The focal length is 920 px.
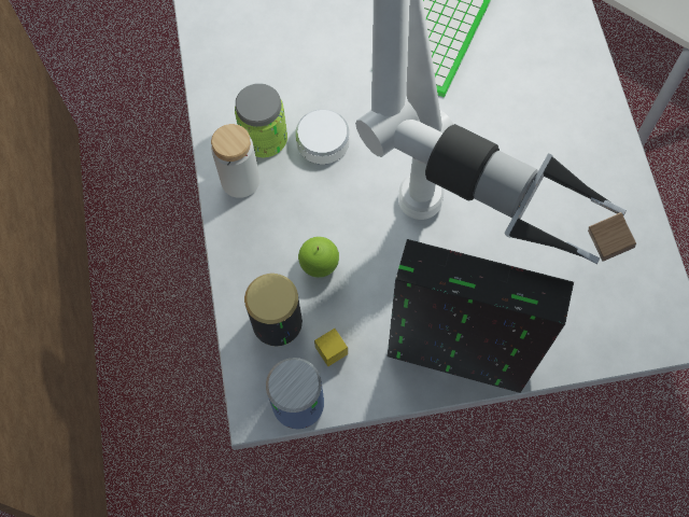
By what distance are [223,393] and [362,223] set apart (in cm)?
75.2

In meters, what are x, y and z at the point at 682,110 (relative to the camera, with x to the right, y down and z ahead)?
(0.837, -0.367, 2.278)

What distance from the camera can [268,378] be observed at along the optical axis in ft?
3.98

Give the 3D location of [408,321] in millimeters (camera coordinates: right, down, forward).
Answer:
(81, 80, 1168)

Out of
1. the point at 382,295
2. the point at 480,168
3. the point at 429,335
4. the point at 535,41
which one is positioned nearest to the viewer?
the point at 480,168

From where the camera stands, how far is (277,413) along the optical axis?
4.069 ft

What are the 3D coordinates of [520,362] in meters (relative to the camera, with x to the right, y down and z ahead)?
(0.228, 0.135, 1.189)

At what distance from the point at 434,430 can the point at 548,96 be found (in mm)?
806

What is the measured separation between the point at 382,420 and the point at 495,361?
198mm

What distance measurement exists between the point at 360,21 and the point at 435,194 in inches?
14.45

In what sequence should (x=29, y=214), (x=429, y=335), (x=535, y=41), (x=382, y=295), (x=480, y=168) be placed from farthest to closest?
(x=29, y=214)
(x=535, y=41)
(x=382, y=295)
(x=429, y=335)
(x=480, y=168)

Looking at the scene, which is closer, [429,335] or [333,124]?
[429,335]

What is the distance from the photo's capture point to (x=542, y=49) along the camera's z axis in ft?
5.04

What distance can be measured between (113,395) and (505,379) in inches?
41.35

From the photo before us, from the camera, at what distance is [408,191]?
139.9cm

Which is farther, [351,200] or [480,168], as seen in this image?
[351,200]

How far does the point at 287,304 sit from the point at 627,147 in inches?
24.29

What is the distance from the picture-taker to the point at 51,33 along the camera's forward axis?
2.39 meters

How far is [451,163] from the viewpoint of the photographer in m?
1.02

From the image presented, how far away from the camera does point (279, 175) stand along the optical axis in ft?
4.76

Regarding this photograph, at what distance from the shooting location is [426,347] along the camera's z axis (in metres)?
1.24

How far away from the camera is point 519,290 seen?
1043mm
